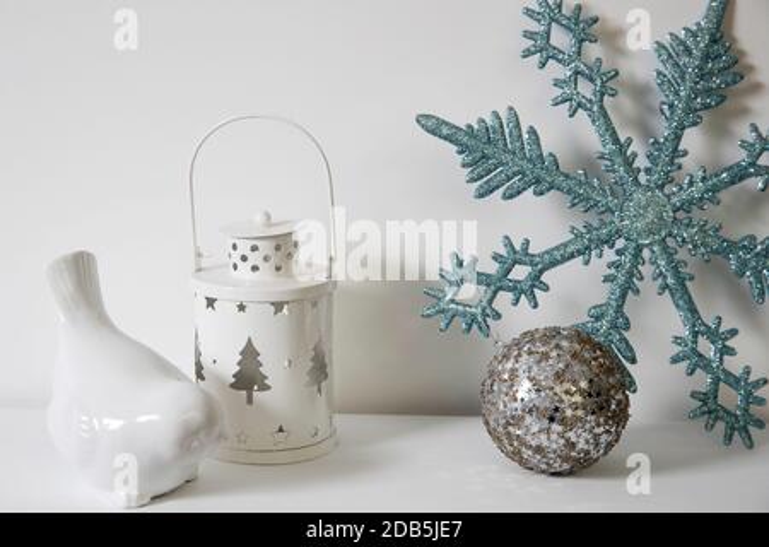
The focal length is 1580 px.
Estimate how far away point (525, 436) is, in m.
0.852
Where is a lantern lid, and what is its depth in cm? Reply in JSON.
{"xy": [258, 288], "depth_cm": 88.5}
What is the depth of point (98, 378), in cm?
85.1
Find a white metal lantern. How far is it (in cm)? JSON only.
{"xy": [265, 335], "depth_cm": 88.9}
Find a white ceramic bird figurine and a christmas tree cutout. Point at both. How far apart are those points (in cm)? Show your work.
White ceramic bird figurine: pixel (120, 399), depth ≈ 84.1 cm
Christmas tree cutout: pixel (250, 373), depth ≈ 89.5 cm
Difference in the image plane ≈ 6.5 cm
Depth difference = 89.5 − 84.1 = 5.4 cm
Distance = √(difference in the image plane² + depth difference²) = √(6.5² + 5.4²) = 8.5 cm
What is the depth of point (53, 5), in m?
0.976
